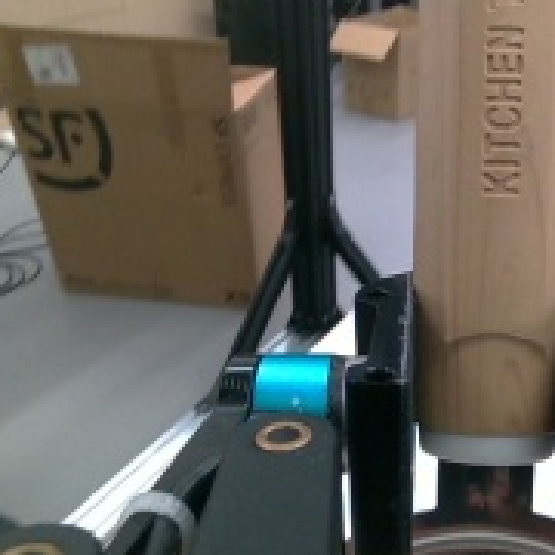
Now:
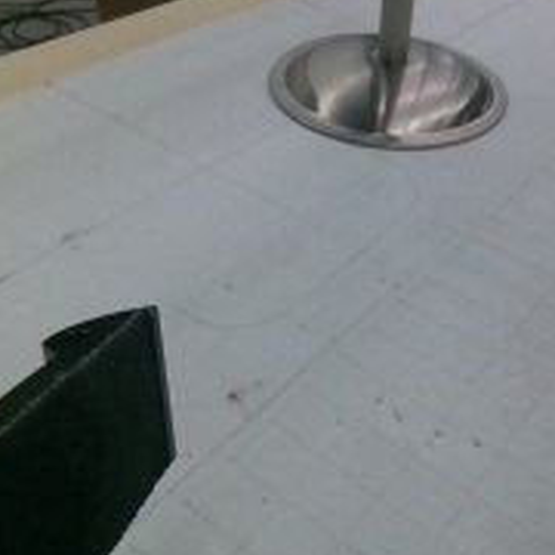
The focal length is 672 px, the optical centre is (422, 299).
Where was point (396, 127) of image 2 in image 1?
out of view
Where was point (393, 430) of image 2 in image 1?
out of view
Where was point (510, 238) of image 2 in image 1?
out of view
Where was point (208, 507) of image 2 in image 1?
out of view
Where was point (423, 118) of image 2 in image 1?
out of view
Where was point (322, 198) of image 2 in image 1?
out of view
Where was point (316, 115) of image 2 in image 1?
out of view
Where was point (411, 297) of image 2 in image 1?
out of view
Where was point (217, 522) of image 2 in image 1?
out of view
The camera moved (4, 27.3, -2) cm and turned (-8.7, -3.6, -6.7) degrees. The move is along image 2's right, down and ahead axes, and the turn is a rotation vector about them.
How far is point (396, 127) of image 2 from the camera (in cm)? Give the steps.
Same point in image 1: out of view, so can't triangulate
Depth by eye ~ 38.0 cm
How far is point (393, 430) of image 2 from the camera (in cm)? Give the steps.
Same point in image 1: out of view, so can't triangulate
Depth by eye ~ 23.8 cm
